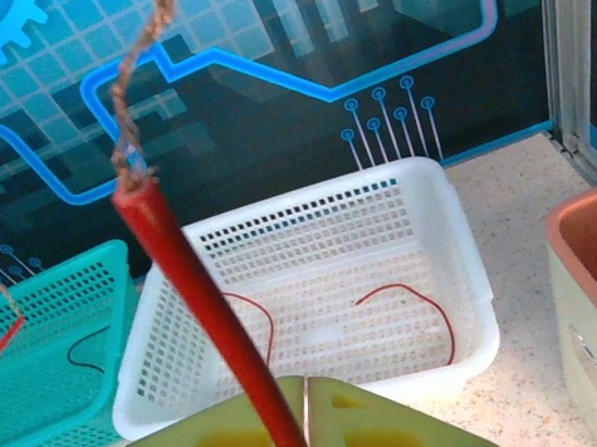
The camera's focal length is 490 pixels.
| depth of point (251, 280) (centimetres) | 63.3 |
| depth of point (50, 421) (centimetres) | 61.4 |
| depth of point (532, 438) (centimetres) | 40.2 |
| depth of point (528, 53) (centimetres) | 60.0 |
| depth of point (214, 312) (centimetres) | 4.9 |
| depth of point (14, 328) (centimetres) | 67.6 |
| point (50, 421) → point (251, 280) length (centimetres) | 30.6 |
